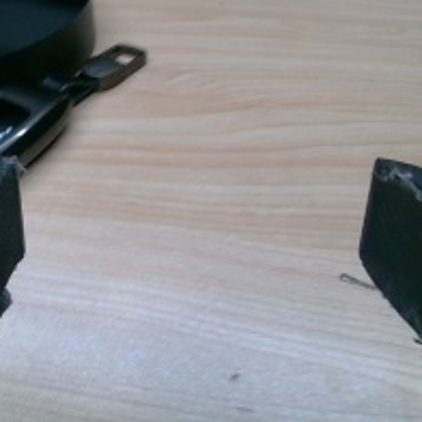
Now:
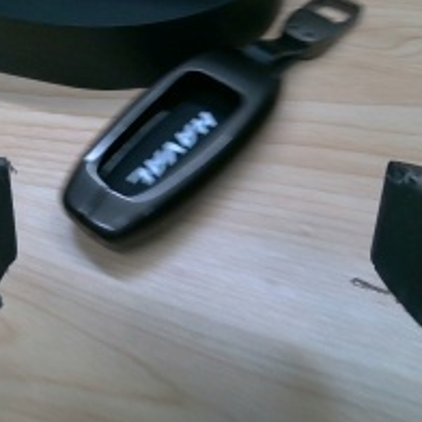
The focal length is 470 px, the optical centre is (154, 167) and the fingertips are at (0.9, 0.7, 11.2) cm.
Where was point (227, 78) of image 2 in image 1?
[20, 101]
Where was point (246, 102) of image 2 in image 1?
[33, 114]
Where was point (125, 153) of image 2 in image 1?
out of view
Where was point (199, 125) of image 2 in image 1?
[0, 135]
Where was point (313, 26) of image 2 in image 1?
[103, 66]
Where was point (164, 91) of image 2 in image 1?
out of view
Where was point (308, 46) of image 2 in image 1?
[98, 79]
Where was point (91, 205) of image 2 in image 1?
out of view
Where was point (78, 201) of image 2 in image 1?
out of view
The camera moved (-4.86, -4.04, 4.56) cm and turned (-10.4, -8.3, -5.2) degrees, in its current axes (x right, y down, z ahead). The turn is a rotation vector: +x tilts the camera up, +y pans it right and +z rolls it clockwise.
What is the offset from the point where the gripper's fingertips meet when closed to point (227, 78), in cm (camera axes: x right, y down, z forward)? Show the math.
Same point in image 1: (20, 101)
Lens distortion: small
Without the rotation = (20, 101) rotated by (10.4, 8.3, 5.2) degrees = (97, 5)
Disparity in x = 97 - 227 = -130 px
Pixels from centre = 97 - 154 = -57 px
Depth = (focal length × move right - pixels from centre × move ahead) / disparity = (470 × (-4.86) - (-57) × 4.56) / (-130) = (-2284.2 - (-259.92)) / (-130) = -2024.28 / (-130) = 15.6 cm
Right of the camera = (x - centre x) × depth / focal length = (227 - 154) × 15.6 / 470 = 2.4 cm
Down from the camera = (y - centre y) × depth / focal length = (78 - 167) × 15.6 / 470 = -3.0 cm
From the fingertips = (right, down, depth) - fingertips = (2.4, -3.0, 15.6) - (0.9, 0.7, 11.2) = (1.5, -3.7, 4.4) cm
Would closing now pinch that exact spot? no
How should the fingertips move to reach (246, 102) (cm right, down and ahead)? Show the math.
Same point in image 1: (33, 114)
Lens distortion: small
Without the rotation = (33, 114) rotated by (10.4, 8.3, 5.2) degrees = (109, 19)
Disparity in x = 109 - 246 = -137 px
Pixels from centre = 109 - 154 = -45 px
Depth = (focal length × move right - pixels from centre × move ahead) / disparity = (470 × (-4.86) - (-45) × 4.56) / (-137) = (-2284.2 - (-205.2)) / (-137) = -2079 / (-137) = 15.2 cm
Right of the camera = (x - centre x) × depth / focal length = (246 - 154) × 15.2 / 470 = 3.0 cm
Down from the camera = (y - centre y) × depth / focal length = (102 - 167) × 15.2 / 470 = -2.1 cm
From the fingertips = (right, down, depth) - fingertips = (3.0, -2.1, 15.2) - (0.9, 0.7, 11.2) = (2.1, -2.8, 4.0) cm
Would closing now pinch that exact spot? no
